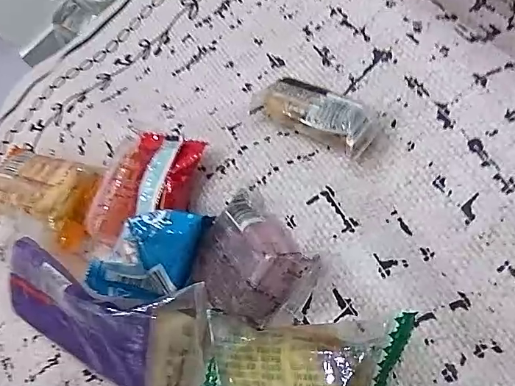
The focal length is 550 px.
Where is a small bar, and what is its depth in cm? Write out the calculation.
Location: (320, 113)
Edges: (308, 137), (328, 90)
Size in pixels = √((328 − 308)² + (137 − 90)²) = 51 px
Real size ≈ 2.1 cm
Distance = focal length × real size ÷ size in pixels = 550 × 2.1 ÷ 51 = 22.6 cm
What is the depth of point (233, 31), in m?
0.269
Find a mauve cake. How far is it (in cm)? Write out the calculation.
Location: (257, 260)
Edges: (215, 305), (285, 230)
Size in pixels = √((285 − 215)² + (305 − 230)²) = 103 px
Real size ≈ 3.8 cm
Distance = focal length × real size ÷ size in pixels = 550 × 3.8 ÷ 103 = 20.3 cm
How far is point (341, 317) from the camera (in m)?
0.191
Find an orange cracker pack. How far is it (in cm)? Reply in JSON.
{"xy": [35, 190], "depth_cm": 26.7}
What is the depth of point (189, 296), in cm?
20.2
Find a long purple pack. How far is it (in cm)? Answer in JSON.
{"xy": [95, 326], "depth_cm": 20.9}
